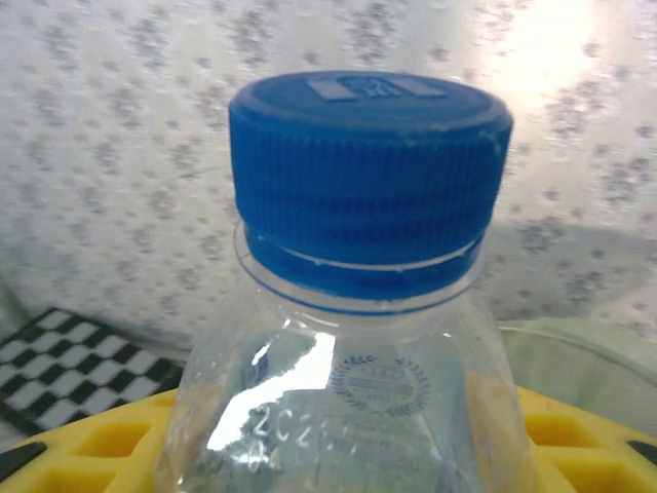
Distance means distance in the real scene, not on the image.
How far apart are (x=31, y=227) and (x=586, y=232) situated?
0.782m

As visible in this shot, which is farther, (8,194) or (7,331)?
(7,331)

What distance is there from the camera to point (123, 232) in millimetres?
589

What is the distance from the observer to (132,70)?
17.01 inches

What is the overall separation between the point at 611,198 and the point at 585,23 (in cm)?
16.0

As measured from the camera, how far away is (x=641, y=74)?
31.4cm

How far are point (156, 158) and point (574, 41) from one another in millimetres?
448

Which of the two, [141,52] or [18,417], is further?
[18,417]

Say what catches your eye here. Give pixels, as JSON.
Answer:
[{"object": "clear bottle", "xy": [359, 340]}]

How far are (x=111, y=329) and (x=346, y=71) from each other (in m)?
0.657

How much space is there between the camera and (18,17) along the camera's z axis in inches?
17.02

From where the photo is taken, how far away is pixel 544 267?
0.436m

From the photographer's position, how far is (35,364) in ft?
2.159

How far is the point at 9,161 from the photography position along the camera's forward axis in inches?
22.33

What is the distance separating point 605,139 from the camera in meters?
0.347

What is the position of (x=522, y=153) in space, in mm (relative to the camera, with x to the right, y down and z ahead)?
(180, -87, 373)

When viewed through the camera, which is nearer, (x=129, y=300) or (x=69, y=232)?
(x=69, y=232)

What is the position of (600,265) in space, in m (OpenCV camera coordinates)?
(0.284, 0.019, 0.417)
